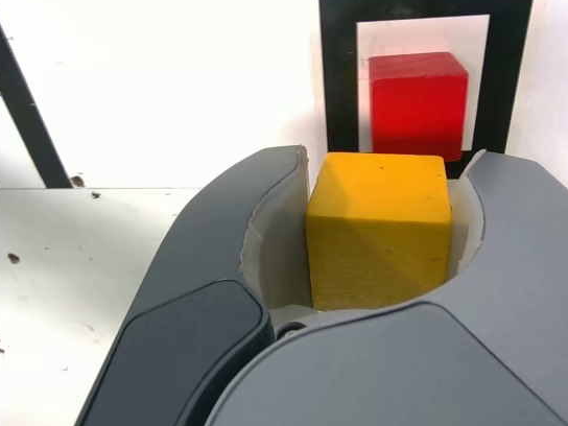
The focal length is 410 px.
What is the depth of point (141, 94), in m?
0.227
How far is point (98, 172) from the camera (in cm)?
25.7
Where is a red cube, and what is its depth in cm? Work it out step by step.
Location: (418, 90)
Edges: (371, 106), (465, 106)
Size in the image = 465 − 371 = 94 px
Actual size ≈ 3.9 cm
Distance = focal length × actual size ÷ size in the image = 410 × 3.9 ÷ 94 = 17.0 cm
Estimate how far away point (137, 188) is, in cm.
26.0
